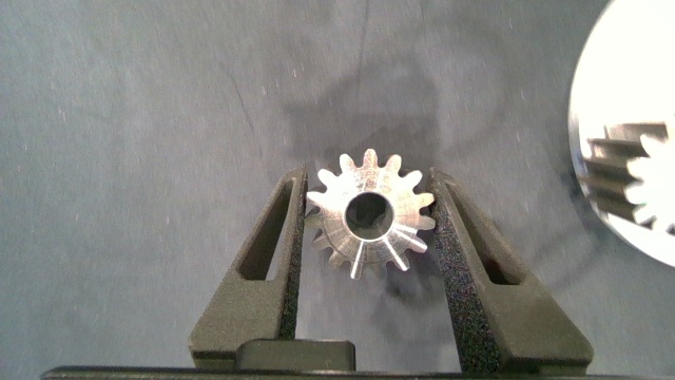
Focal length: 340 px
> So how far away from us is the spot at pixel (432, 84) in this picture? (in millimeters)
about 137mm
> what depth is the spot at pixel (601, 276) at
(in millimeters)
about 152mm
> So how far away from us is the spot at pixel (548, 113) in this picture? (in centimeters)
about 13.8cm
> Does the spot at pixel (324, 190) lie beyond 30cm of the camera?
no
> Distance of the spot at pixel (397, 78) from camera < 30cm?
yes
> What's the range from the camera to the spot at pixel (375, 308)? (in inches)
about 6.2in
